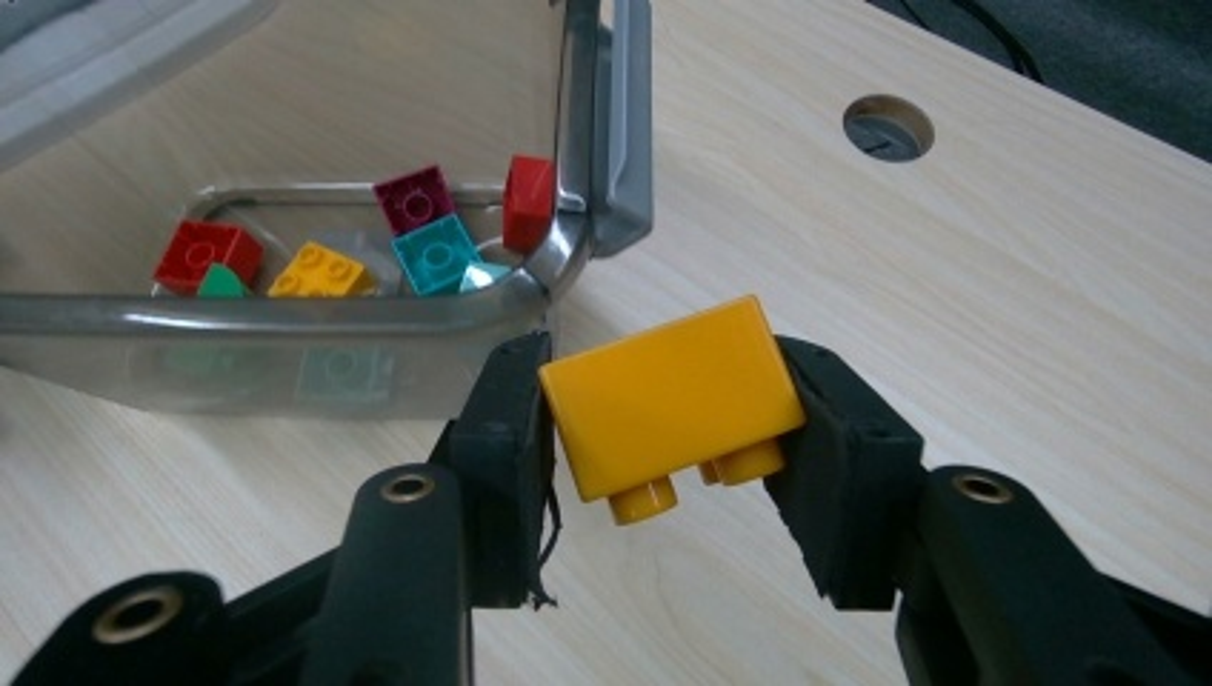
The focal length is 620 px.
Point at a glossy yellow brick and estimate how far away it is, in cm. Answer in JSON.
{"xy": [670, 401], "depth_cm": 8.5}
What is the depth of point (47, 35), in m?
0.370
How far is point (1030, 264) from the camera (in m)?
0.307
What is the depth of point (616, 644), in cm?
23.5
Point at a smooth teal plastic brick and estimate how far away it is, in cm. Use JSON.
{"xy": [435, 250], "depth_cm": 28.4}
